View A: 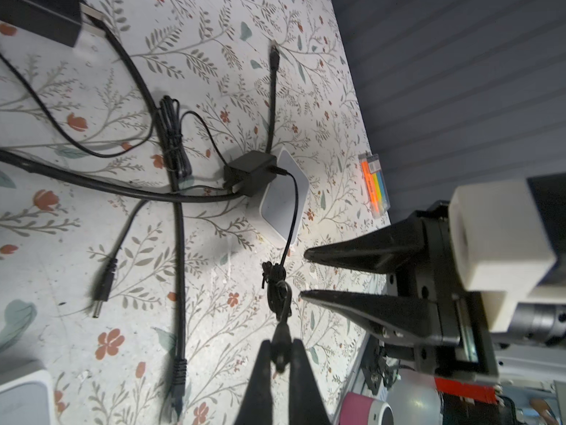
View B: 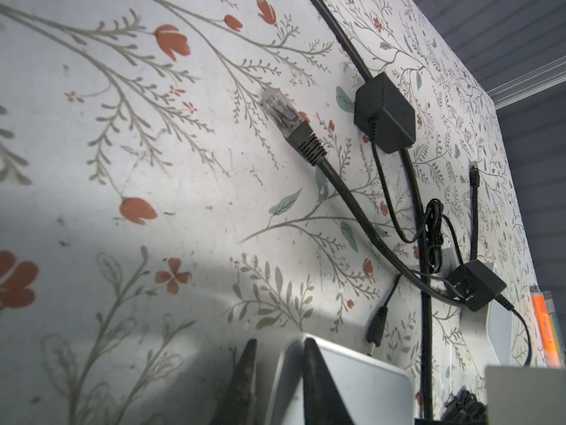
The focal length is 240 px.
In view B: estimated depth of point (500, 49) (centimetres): 51.5
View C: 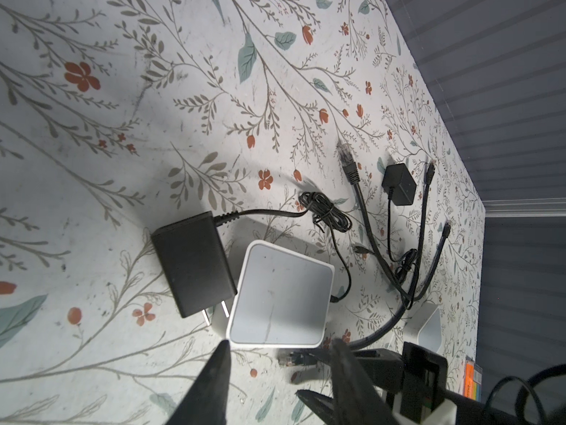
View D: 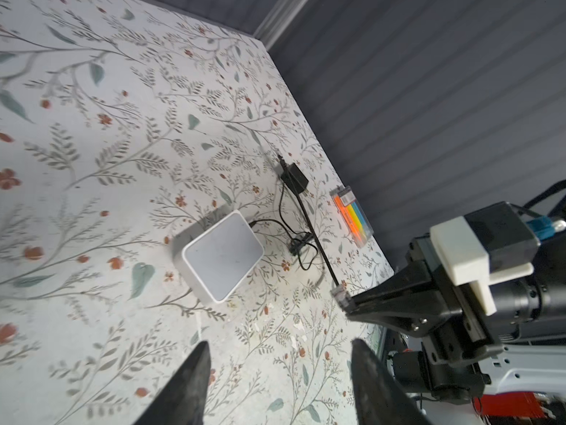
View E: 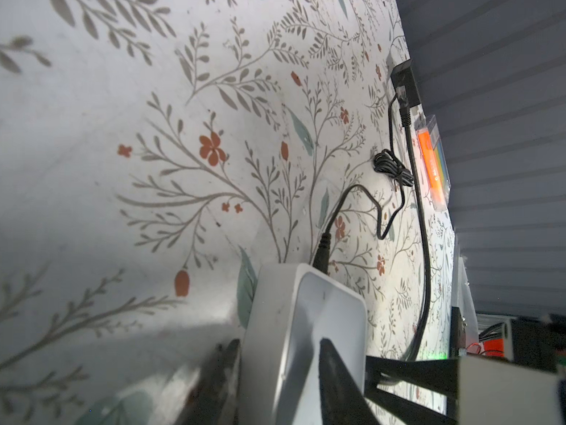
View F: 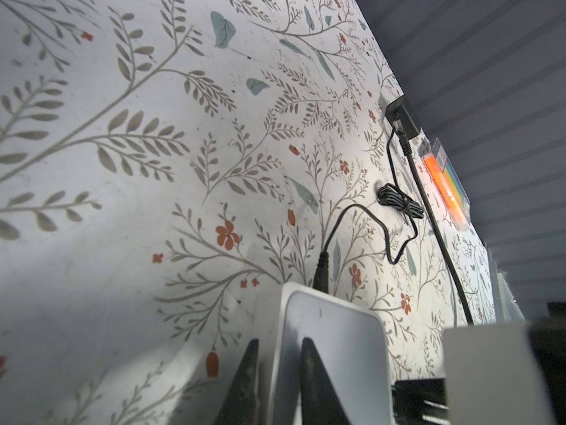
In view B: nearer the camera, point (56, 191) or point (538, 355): point (56, 191)
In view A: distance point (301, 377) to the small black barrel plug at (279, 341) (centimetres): 2.2
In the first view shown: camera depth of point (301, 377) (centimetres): 7.3
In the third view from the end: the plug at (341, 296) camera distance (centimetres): 20.8
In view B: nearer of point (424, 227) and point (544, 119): point (424, 227)
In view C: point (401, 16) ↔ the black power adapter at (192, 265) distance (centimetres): 50.0
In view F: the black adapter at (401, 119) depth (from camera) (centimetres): 33.1
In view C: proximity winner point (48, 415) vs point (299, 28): point (48, 415)
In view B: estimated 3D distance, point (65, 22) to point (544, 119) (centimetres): 87.8
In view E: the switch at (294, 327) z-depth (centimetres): 9.2
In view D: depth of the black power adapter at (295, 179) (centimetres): 46.0
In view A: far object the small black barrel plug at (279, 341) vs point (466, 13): point (466, 13)
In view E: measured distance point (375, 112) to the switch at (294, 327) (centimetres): 23.9
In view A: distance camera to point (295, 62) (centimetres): 41.2
